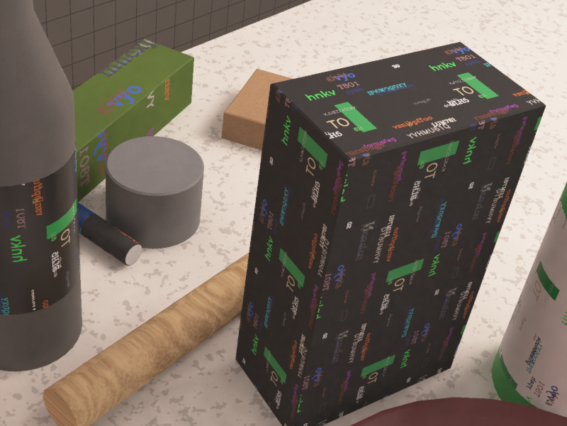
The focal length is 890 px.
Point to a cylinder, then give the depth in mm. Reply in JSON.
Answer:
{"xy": [154, 190], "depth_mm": 486}

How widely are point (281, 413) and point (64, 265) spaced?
0.123 m

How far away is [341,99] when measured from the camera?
1.135 ft

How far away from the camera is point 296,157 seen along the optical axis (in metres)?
0.347

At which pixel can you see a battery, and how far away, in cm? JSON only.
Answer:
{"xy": [108, 236], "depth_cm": 49.4}

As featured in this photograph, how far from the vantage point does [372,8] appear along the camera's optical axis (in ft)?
2.562

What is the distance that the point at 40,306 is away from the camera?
1.345ft

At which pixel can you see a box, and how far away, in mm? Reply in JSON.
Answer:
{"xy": [375, 225], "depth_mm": 349}

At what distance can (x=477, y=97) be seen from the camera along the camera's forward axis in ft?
1.178

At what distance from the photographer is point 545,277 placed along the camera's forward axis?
40.6 cm

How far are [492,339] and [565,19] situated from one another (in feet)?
1.413

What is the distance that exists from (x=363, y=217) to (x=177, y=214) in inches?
7.15

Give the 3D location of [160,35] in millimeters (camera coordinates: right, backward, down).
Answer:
(-155, -1117, -223)

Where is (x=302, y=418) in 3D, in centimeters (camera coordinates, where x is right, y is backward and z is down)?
(0.9, -41.3, 9.6)

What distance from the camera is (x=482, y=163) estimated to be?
0.363 metres

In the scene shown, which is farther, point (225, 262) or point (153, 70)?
point (153, 70)

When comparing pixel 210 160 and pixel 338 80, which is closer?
pixel 338 80

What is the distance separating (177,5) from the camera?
1112 millimetres

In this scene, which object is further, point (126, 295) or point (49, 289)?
point (126, 295)
